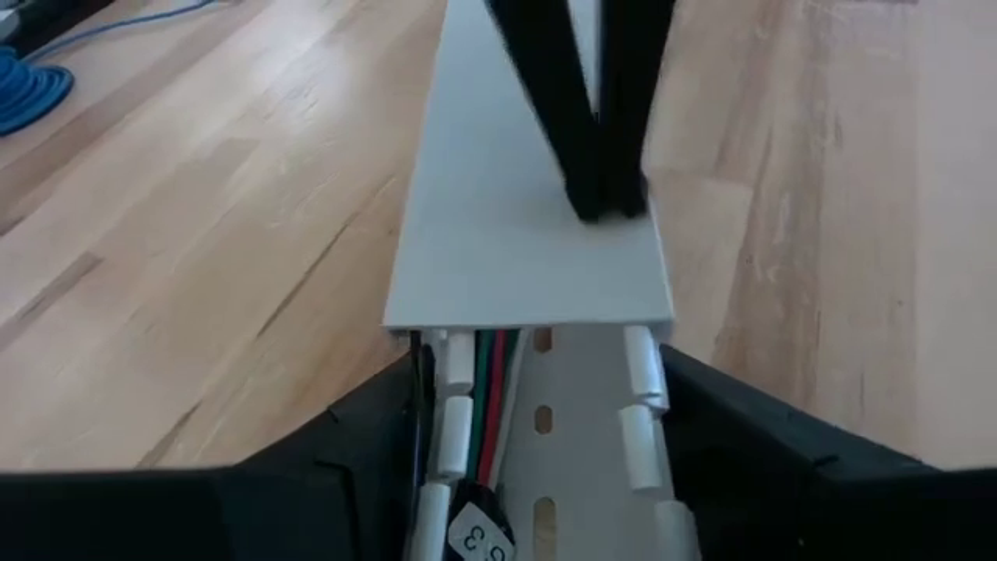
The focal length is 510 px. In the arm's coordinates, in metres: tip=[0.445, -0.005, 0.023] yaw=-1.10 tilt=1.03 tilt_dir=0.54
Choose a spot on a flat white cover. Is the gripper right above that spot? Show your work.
Flat white cover: pixel (530, 187)
Where the gripper would land: (549, 373)
Gap right in the image ≈ 0.000 m
Gap up in the image ≈ 0.028 m
Image right, in the arm's axes = (cos(yaw), sin(yaw)) = (cos(-1.10), sin(-1.10)) = (0.454, -0.891)
Image up, in the arm's axes = (-sin(yaw), cos(yaw)) = (0.891, 0.454)
Move = gap right * image right + gap up * image up = 0.000 * (0.454, -0.891) + 0.028 * (0.891, 0.454) = (0.025, 0.013) m
Goal = tip + move = (0.445, -0.005) + (0.025, 0.013) = (0.470, 0.008) m
Length of the move = sqrt(0.025^2 + 0.013^2) = 0.028 m
Lined up (within 0.02 m)? 0.028 >= 0.02, so no
